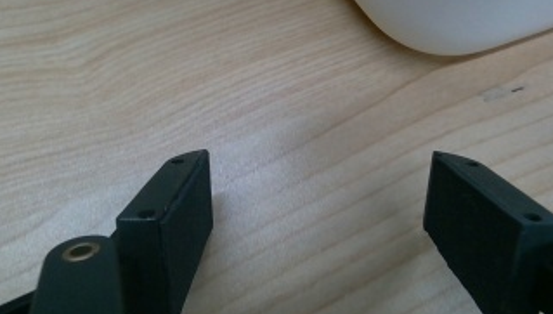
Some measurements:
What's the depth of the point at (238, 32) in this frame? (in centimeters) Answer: 13.8 centimeters
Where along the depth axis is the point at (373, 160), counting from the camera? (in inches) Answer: 4.7 inches
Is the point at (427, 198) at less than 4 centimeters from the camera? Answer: no
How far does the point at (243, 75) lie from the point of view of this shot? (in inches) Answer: 5.1 inches
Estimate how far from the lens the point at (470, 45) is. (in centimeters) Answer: 12.4 centimeters
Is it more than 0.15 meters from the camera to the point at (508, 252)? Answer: no
